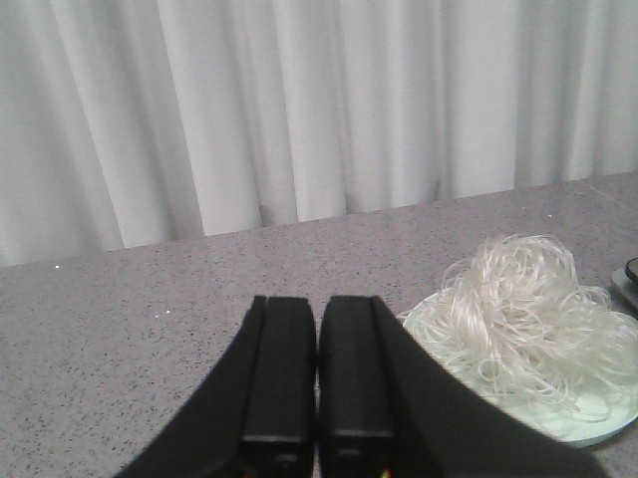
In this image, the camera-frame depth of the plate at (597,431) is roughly 31.8 cm.
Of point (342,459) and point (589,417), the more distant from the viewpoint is point (589,417).
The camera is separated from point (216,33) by 60.5 cm.
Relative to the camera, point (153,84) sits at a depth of 64.6 cm.
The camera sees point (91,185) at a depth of 70.0 cm.
